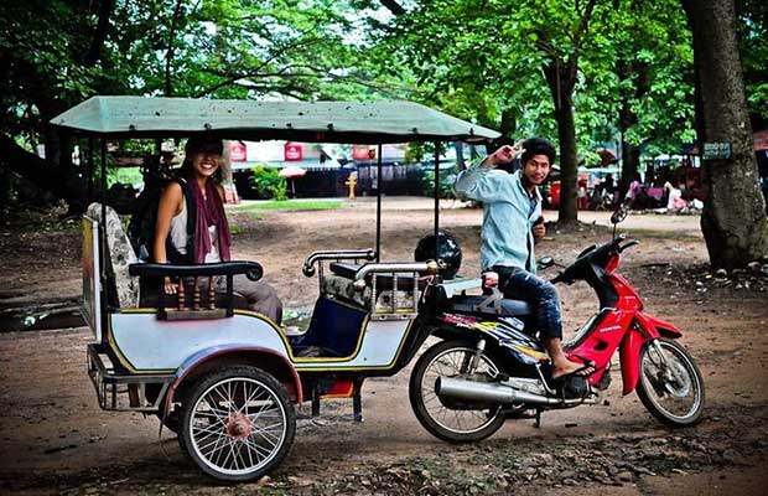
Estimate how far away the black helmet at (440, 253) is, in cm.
611.3
